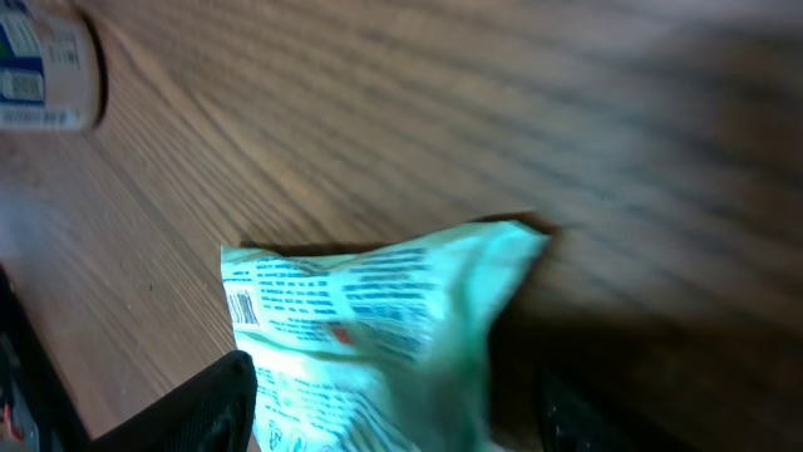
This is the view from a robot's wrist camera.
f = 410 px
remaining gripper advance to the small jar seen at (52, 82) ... 14.4 centimetres.
